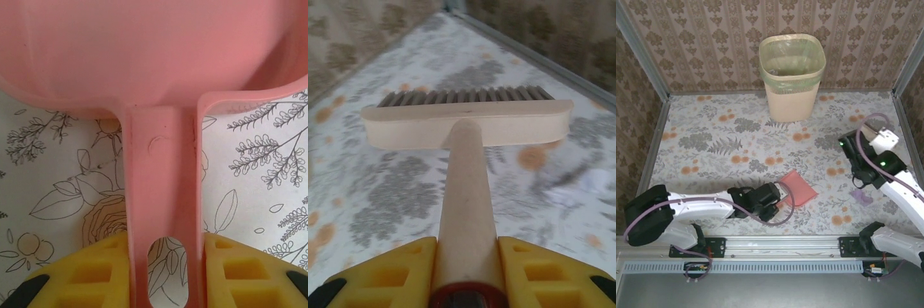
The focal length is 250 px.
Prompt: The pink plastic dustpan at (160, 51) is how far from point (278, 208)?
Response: 9.2 centimetres

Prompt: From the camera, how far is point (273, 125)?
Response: 11.6 centimetres

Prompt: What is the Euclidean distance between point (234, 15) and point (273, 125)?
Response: 5.5 centimetres

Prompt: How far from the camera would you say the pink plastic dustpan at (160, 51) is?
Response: 11.8 centimetres

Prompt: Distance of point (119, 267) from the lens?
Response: 7.1 centimetres

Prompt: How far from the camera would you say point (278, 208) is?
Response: 11.5 centimetres

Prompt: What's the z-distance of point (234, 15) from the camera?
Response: 11.6 centimetres

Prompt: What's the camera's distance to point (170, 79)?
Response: 11.6 centimetres

